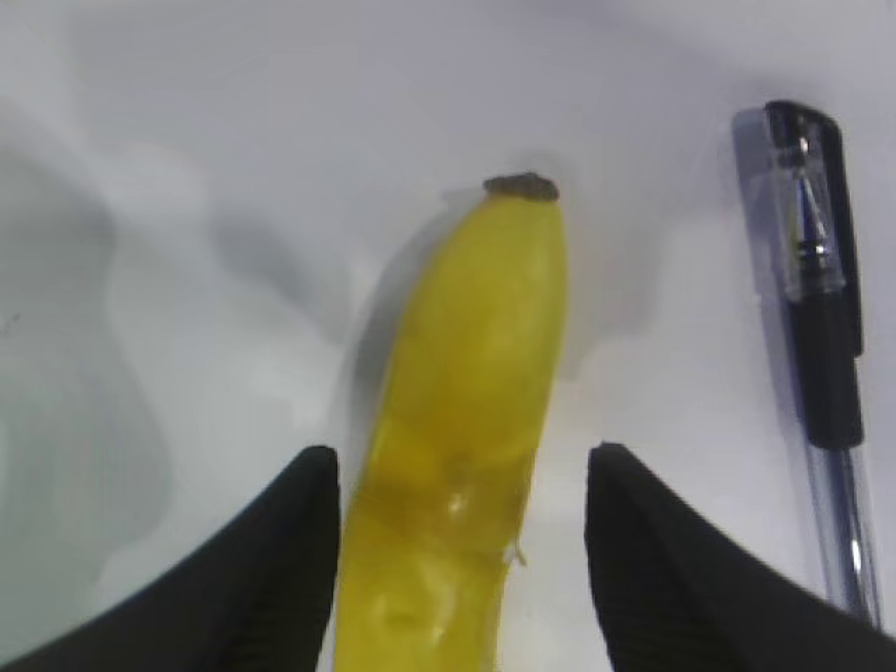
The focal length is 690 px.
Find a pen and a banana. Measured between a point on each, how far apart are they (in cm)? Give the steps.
Pen: at (819, 364), depth ≈ 13.6 cm
Banana: at (469, 422), depth ≈ 12.5 cm
Gap in the image plane ≈ 7.0 cm
Depth gap = 13.6 − 12.5 = 1.1 cm
Total distance = √(gap in the image plane² + depth gap²) = √(7.0² + 1.1²) = 7.1 cm
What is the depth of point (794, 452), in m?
0.15
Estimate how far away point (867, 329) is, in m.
0.14
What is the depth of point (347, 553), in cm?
13.6
